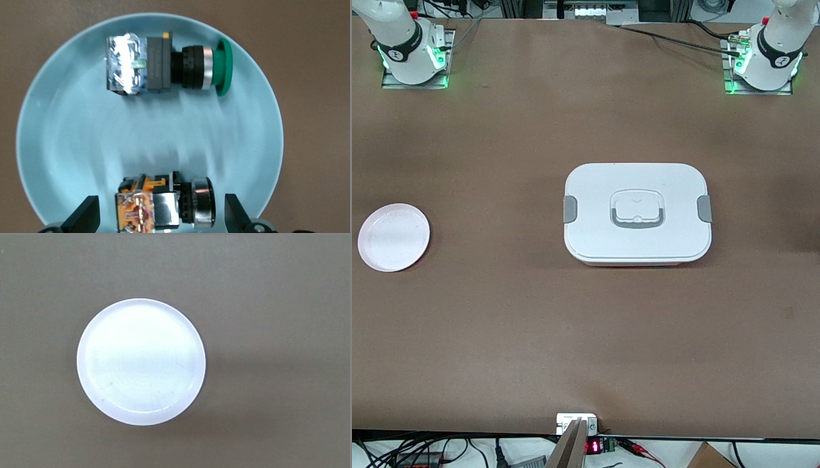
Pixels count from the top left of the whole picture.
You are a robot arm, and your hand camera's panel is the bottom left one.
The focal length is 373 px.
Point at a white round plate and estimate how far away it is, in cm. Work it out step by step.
Position in the image: (140, 361)
Opposite edges: (112, 304), (169, 419)
Apparent size = √((169 − 112)² + (419 − 304)²) = 128 px
Actual size ≈ 18.5 cm
Distance from the camera = focal length × actual size / apparent size = 373 × 18.5 / 128 = 53.9 cm
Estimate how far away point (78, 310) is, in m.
0.534
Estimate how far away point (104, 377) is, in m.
0.548
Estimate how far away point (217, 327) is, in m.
0.536
